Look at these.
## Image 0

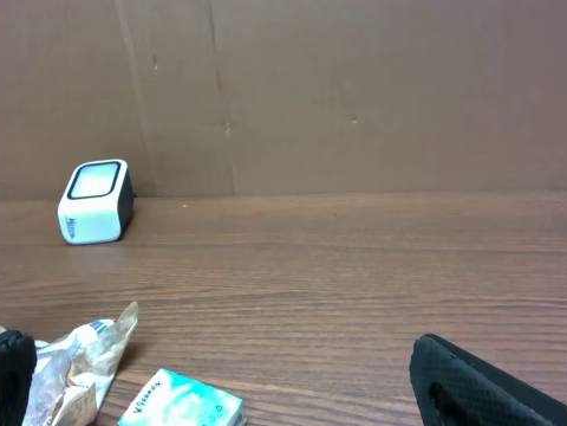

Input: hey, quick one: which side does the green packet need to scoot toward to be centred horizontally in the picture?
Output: right
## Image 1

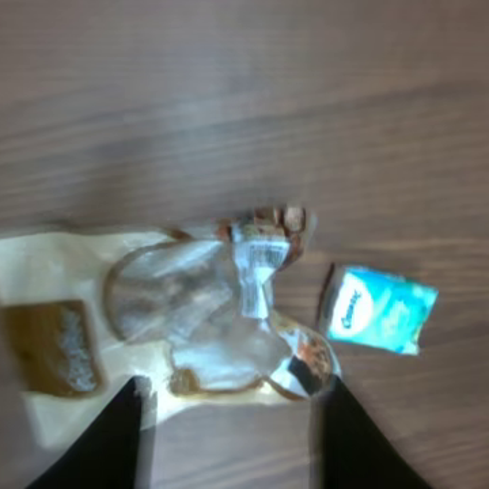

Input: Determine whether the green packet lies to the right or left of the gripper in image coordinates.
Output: right
